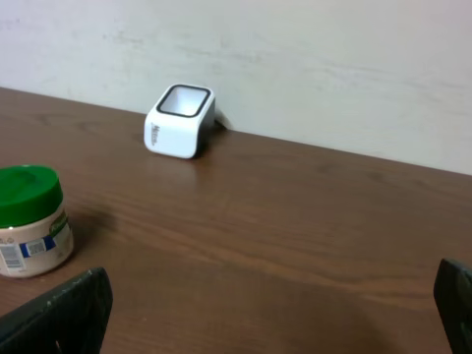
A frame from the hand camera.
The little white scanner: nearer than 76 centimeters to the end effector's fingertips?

yes

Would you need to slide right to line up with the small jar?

no

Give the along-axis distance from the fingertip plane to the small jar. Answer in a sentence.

Moving straight along its axis, the tool tip reaches the level of the small jar after 14 centimeters.

